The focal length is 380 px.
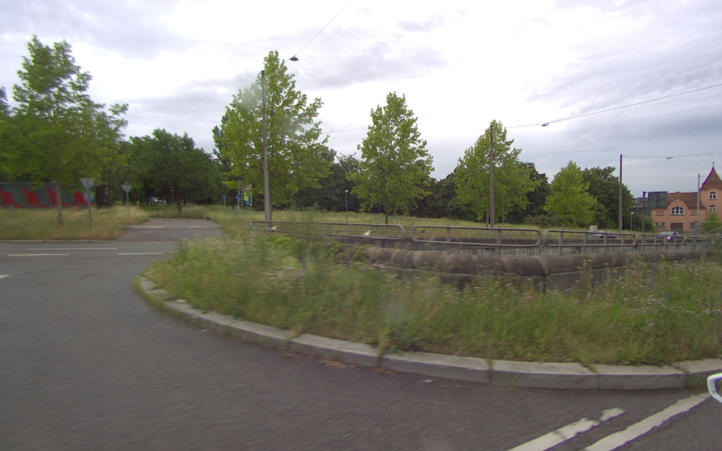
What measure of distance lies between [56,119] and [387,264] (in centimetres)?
2634

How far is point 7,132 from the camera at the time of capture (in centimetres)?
2234

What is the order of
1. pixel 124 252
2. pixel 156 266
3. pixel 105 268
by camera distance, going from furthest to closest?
pixel 124 252
pixel 105 268
pixel 156 266

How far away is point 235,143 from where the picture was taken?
3043 cm

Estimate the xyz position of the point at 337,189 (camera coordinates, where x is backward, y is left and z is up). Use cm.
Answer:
(-6618, 409, 601)

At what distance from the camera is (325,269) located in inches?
202

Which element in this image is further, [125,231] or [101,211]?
[101,211]

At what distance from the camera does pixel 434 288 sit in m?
5.02

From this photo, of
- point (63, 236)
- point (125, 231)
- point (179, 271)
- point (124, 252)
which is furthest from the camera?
point (125, 231)

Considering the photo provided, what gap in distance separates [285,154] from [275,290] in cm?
2731

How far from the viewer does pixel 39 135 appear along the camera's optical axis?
70.6 feet

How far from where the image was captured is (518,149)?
4259cm

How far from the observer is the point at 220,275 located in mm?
6121

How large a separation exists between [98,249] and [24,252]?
7.43ft

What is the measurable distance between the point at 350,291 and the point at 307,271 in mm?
841

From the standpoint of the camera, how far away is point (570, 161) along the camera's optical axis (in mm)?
52558

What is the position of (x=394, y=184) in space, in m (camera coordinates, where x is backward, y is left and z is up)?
(-35.94, -3.19, 3.77)

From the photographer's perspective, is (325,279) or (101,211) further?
(101,211)

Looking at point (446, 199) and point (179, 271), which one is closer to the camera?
point (179, 271)

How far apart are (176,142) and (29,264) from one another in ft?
164

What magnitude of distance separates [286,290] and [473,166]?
151ft

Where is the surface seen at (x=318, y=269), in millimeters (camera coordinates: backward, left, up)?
(-5172, 592, -579)

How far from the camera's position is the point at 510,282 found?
5393 millimetres
